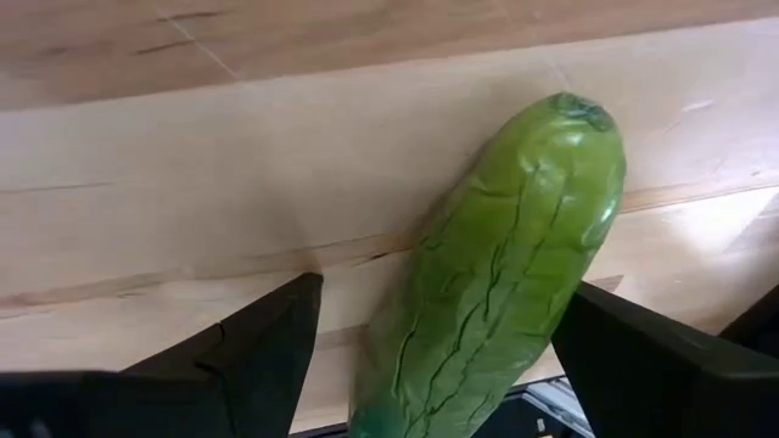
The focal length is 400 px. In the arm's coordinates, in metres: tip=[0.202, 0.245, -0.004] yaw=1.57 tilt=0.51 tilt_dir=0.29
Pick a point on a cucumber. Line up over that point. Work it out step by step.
Cucumber: pixel (458, 335)
Going straight down, the gripper lands at: (435, 285)
Offset right in the picture ≈ 0.000 m
Offset up in the picture ≈ 0.010 m, ignoring height (the point only appears below the landing spot because of the viewpoint)
Picture right, in the arm's axes = (cos(yaw), sin(yaw)) = (cos(1.57), sin(1.57)) = (0.001, 1.000)
Picture up, in the arm's axes = (-sin(yaw), cos(yaw)) = (-1.000, 0.001)
Move = offset right · picture right + offset up · picture up = 0.000 · (0.001, 1.000) + 0.010 · (-1.000, 0.001) = (-0.010, 0.000) m
Goal = tip + move = (0.202, 0.245) + (-0.010, 0.000) = (0.192, 0.245) m
Length of the move = √((-0.010)² + 0.000²) = 0.010 m
Already lined up (within 0.02 m)? 0.010 < 0.02, so yes
